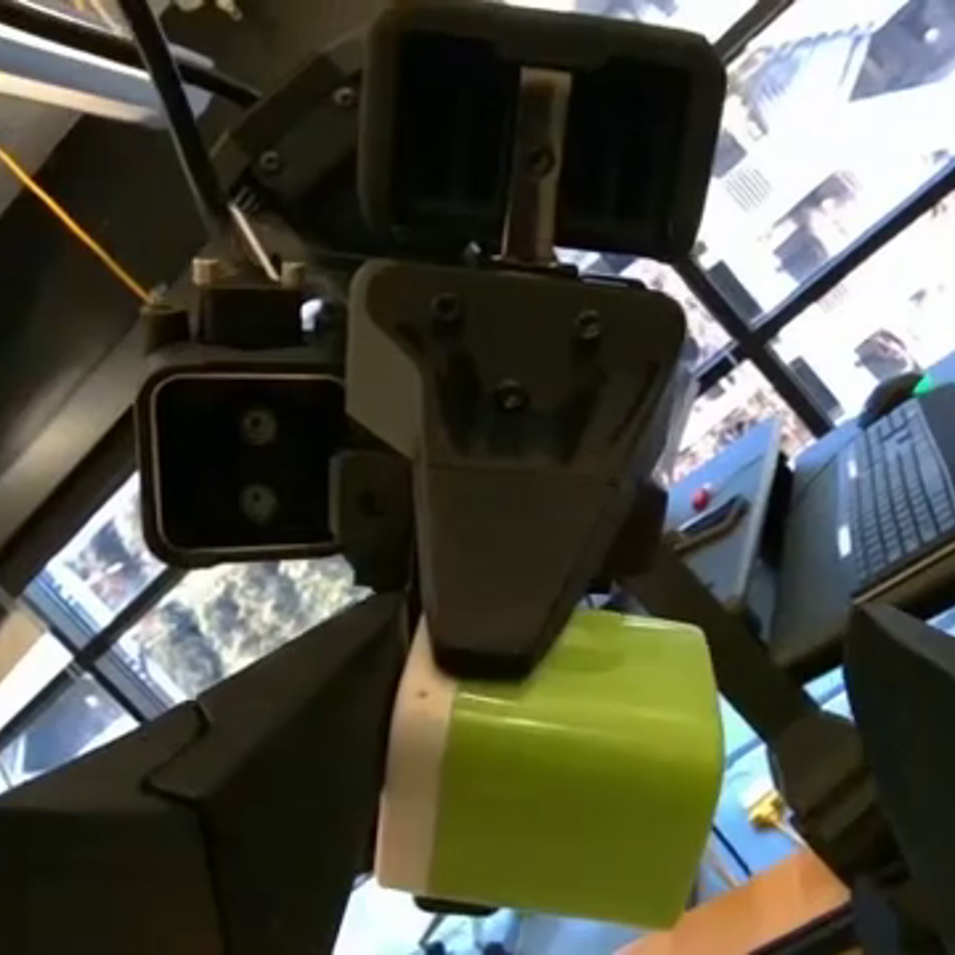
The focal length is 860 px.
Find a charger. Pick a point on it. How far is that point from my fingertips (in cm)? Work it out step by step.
Where the fingertips would meet: at (623, 636), depth ≈ 11.0 cm
Charger: at (550, 757), depth ≈ 9.6 cm
Ahead = object depth − fingertip depth = 9.6 − 11.0 = -1.4 cm
Right of the fingertips ≈ -0.9 cm
Down from the fingertips ≈ 1.1 cm
Distance = √(ahead² + right² + down²) = √((-1.4)² + (-0.9)² + 1.1²) = 2.0 cm
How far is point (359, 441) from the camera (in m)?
0.20
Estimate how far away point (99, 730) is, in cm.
395.3
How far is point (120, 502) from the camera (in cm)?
368.1
